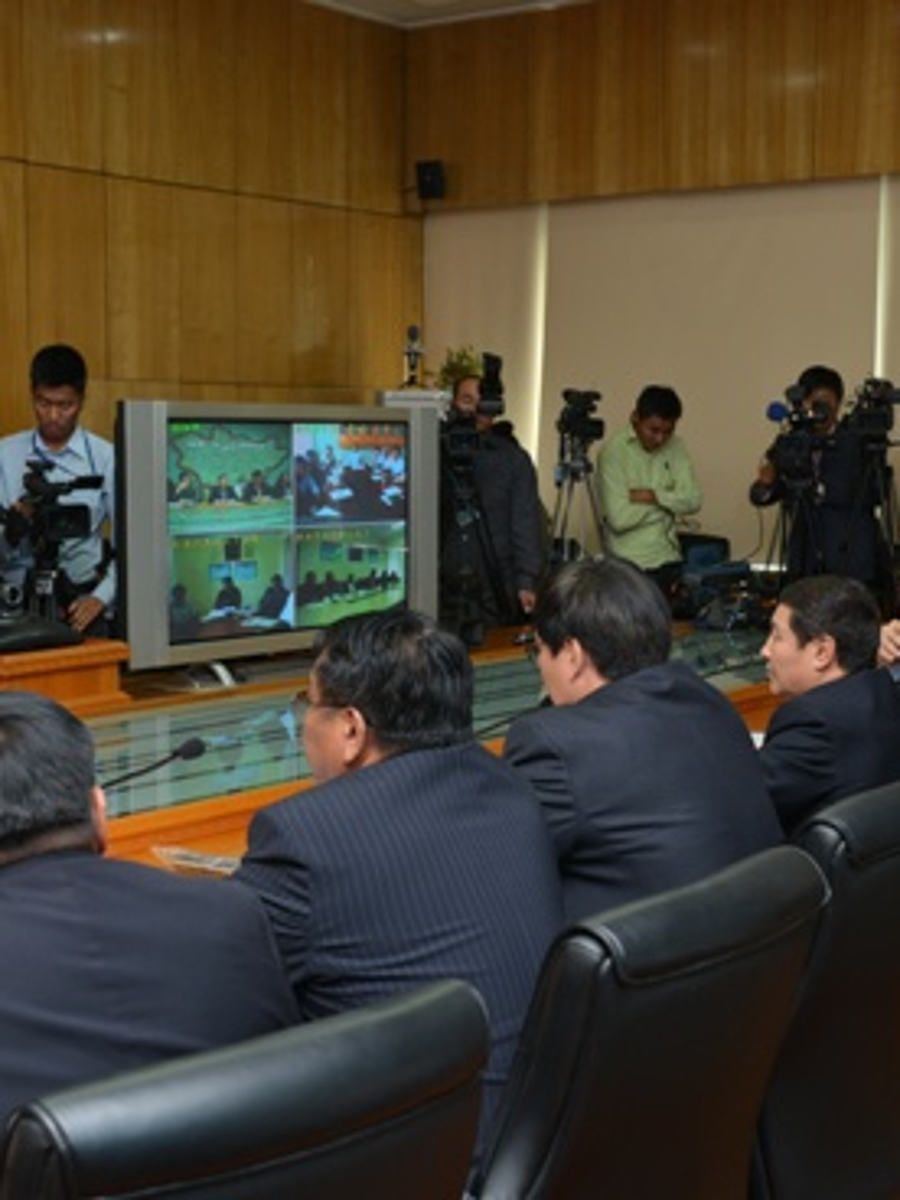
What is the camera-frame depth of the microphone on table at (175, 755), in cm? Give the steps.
Opposite edges: (101, 785), (207, 743)
Physical size parallel to the image plane: about 20.2 cm
Size in pixels = sqrt((207 - 101)^2 + (785 - 743)^2) = 114 px
Focal length: about 1930 px
Depth = focal length * physical size / size in pixels = 1930 * 20.2 / 114 = 342.0 cm
